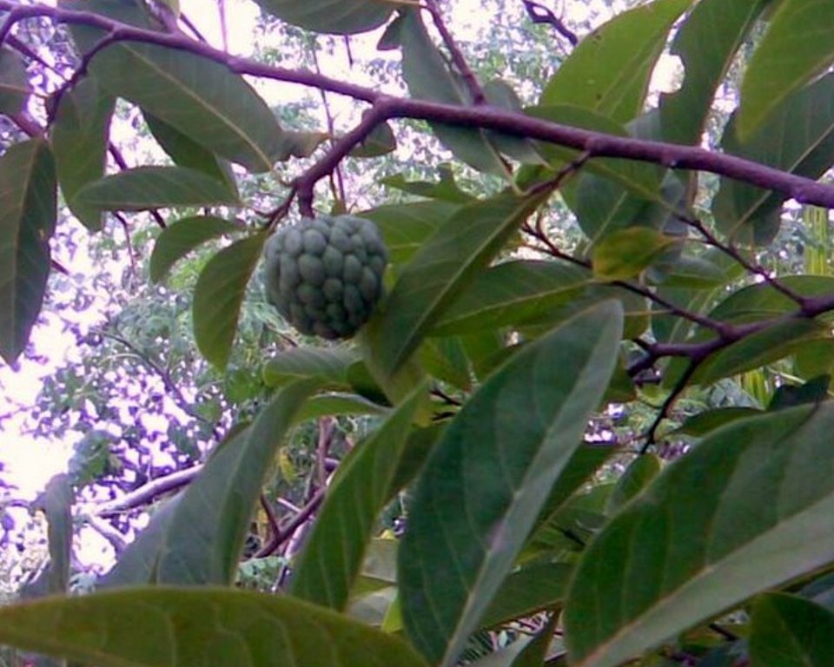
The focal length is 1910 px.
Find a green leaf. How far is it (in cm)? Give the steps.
Location: (353, 513)
Endpoints: (309, 600), (420, 386)
Size in pixels = sqrt((420 - 309)^2 + (600 - 386)^2) = 241 px
True size ≈ 9.8 cm
Depth = focal length * true size / size in pixels = 1910 * 9.8 / 241 = 77.7 cm
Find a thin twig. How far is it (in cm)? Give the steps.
Location: (743, 260)
Endpoints: (681, 217), (804, 303)
Size in pixels = sqrt((804 - 681)^2 + (303 - 217)^2) = 150 px
True size ≈ 9.2 cm
Depth = focal length * true size / size in pixels = 1910 * 9.2 / 150 = 117.1 cm
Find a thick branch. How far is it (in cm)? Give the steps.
Location: (148, 492)
Endpoints: (95, 514), (201, 469)
Size in pixels = sqrt((201 - 95)^2 + (514 - 469)^2) = 115 px
True size ≈ 16.9 cm
Depth = focal length * true size / size in pixels = 1910 * 16.9 / 115 = 280.7 cm
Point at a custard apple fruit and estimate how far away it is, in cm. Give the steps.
Location: (326, 274)
Endpoints: (287, 319), (371, 221)
Size in pixels = sqrt((371 - 287)^2 + (319 - 221)^2) = 129 px
True size ≈ 7.5 cm
Depth = focal length * true size / size in pixels = 1910 * 7.5 / 129 = 111.0 cm
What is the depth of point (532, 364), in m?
0.796
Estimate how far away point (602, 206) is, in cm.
118.8
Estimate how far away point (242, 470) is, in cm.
83.7
